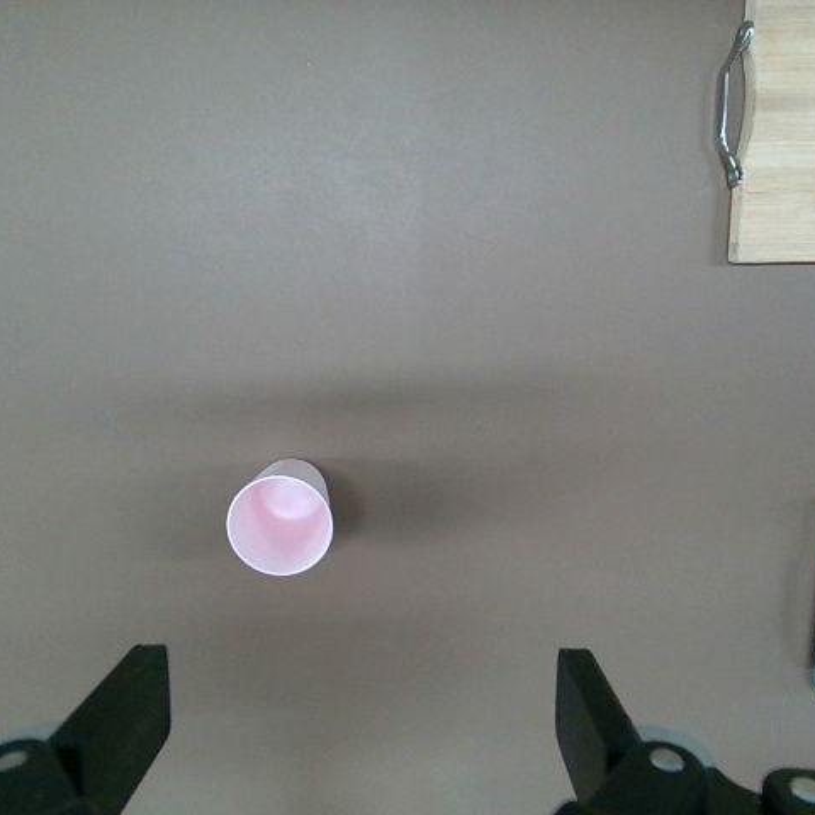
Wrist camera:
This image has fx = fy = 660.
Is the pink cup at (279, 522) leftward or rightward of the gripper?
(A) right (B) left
(B)
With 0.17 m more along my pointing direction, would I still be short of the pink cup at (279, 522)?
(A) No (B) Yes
(B)
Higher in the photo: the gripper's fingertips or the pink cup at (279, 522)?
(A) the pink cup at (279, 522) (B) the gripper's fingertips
(A)
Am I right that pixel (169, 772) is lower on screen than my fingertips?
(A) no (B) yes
(B)
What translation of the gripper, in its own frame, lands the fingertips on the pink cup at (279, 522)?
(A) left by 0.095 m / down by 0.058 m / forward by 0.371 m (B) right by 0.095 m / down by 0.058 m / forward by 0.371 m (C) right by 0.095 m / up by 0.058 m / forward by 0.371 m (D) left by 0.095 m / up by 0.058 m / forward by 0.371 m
(A)
